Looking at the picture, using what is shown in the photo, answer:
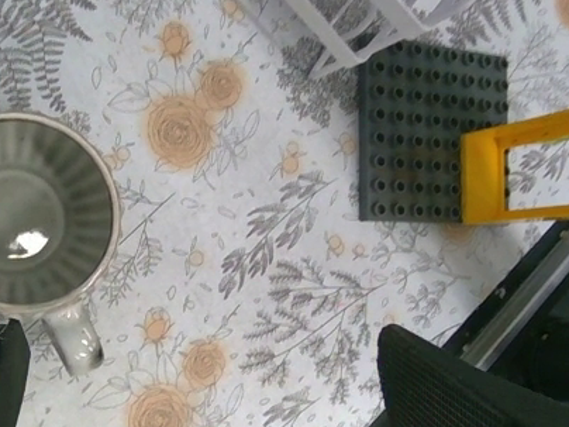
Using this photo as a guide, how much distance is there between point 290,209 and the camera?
399 mm

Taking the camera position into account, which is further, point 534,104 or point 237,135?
point 534,104

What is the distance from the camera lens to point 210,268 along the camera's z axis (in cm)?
36.9

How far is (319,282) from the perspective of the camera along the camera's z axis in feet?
1.33

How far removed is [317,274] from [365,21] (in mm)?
173

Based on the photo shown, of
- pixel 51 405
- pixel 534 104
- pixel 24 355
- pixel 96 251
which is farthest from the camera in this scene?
pixel 534 104

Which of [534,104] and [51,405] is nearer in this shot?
[51,405]

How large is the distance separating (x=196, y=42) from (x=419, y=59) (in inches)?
6.41

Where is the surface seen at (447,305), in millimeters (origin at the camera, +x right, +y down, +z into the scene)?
(117, 68, 456)

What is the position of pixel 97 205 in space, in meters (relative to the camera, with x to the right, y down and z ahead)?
(-0.089, -0.004, 0.281)

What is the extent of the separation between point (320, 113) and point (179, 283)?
0.491ft

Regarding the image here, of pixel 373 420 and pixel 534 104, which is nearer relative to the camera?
pixel 373 420

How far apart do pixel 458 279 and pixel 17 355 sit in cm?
38.0

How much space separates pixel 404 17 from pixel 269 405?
0.781 ft

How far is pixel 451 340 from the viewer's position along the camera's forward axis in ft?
1.51

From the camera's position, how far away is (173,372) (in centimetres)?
35.2

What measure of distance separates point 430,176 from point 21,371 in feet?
1.16

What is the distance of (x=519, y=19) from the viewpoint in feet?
1.68

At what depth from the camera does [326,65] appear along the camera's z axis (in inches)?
16.47

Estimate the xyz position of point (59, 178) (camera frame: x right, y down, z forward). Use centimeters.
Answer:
(-12.1, -1.9, 31.4)

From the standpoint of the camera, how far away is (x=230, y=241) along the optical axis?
377 mm

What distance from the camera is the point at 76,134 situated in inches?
10.26

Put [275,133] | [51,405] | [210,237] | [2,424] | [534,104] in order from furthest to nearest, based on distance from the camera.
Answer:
[534,104] → [275,133] → [210,237] → [51,405] → [2,424]
